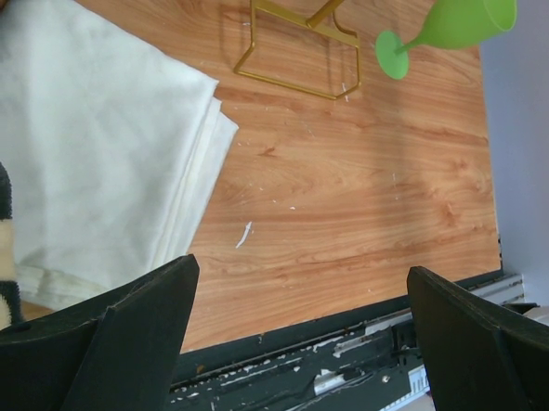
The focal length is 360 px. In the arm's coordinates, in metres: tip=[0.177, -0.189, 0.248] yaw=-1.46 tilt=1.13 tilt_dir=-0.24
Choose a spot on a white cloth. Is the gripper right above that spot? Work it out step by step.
White cloth: at (116, 136)
Spot straight below the gripper: (156, 272)
Error right in the picture ≈ -0.046 m
Error up in the picture ≈ 0.117 m
Picture right, in the arm's axes = (cos(yaw), sin(yaw)) = (cos(-1.46), sin(-1.46)) = (0.111, -0.994)
Picture up, in the arm's axes = (-sin(yaw), cos(yaw)) = (0.994, 0.111)
Move = error right × picture right + error up × picture up = -0.046 × (0.111, -0.994) + 0.117 × (0.994, 0.111) = (0.111, 0.059) m
Target = tip + move = (0.177, -0.189) + (0.111, 0.059) = (0.288, -0.130) m
Length of the move = √(0.111² + 0.059²) = 0.126 m
Lined up (within 0.02 m)? 0.126 ≥ 0.02, so no
